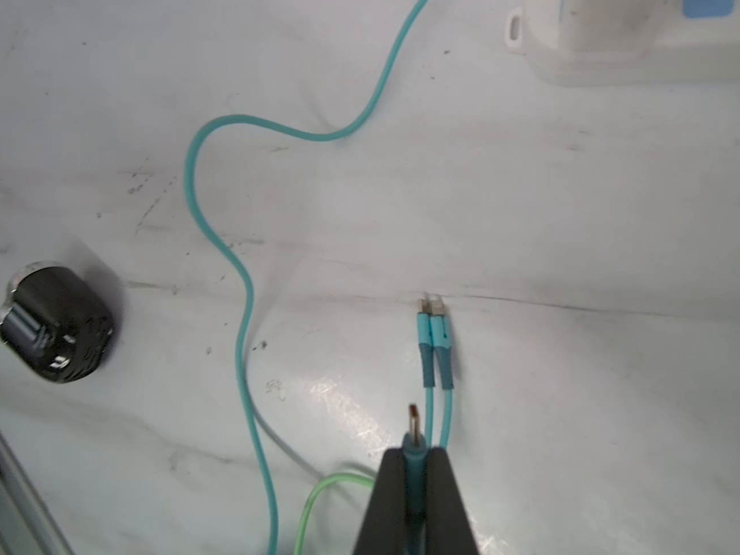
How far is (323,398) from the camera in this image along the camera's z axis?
209 millimetres

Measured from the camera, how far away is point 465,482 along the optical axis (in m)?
0.177

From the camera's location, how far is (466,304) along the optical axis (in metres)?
0.179

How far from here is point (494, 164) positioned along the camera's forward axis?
0.573 feet

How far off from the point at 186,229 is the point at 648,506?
0.275m

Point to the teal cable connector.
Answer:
(413, 433)

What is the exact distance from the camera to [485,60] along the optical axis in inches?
7.00

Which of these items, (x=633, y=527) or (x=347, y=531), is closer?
(x=633, y=527)

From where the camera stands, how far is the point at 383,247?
198 millimetres

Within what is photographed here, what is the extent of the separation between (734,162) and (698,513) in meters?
0.130

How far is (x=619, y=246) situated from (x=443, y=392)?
0.100 meters

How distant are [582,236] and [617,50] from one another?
0.068 metres

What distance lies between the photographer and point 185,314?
0.826ft

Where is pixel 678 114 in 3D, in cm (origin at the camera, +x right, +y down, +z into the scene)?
(13.0, -6.4, 14.3)

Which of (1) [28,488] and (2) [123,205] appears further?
(1) [28,488]

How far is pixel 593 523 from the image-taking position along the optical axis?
0.154 m

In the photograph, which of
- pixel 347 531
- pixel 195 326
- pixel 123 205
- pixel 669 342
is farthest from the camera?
pixel 123 205

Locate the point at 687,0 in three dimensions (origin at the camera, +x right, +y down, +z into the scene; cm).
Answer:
(11.4, -9.2, 12.0)
